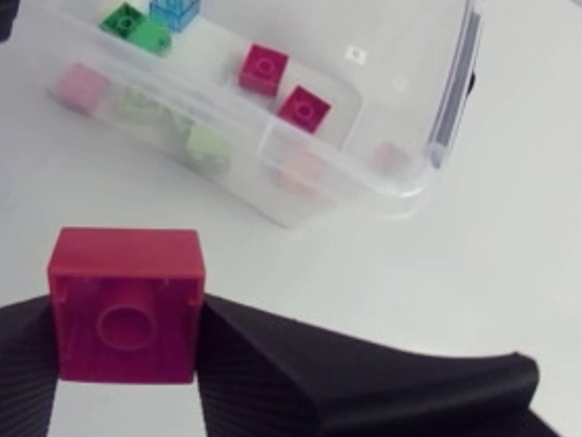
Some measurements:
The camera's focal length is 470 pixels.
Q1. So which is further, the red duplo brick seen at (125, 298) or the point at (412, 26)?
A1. point at (412, 26)

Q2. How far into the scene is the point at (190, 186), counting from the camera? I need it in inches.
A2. 13.6

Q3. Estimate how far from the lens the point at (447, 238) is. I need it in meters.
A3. 0.376

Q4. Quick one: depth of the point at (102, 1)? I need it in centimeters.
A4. 35.2

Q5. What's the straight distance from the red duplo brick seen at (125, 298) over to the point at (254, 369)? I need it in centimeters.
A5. 3.5

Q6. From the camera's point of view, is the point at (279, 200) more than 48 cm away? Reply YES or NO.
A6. NO.

